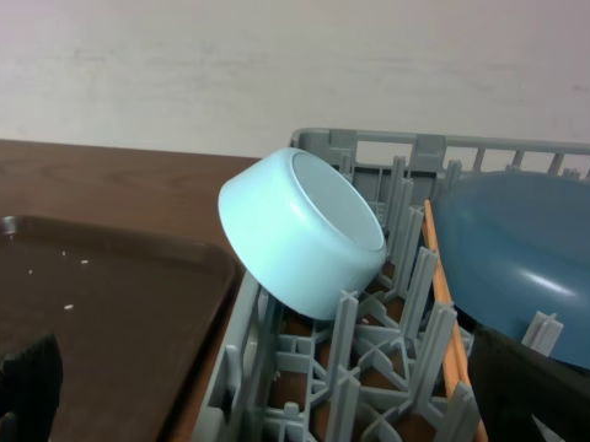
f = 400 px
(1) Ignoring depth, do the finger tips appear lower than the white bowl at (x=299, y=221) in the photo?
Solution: Yes.
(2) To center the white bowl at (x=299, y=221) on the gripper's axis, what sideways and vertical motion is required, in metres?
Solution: Move the gripper 0.017 m right and 0.021 m down.
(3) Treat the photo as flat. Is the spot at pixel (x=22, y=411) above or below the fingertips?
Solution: In the photo, the spot at pixel (x=22, y=411) is below the fingertips.
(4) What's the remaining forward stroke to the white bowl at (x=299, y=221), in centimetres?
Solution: About 12.7 cm along the axis.
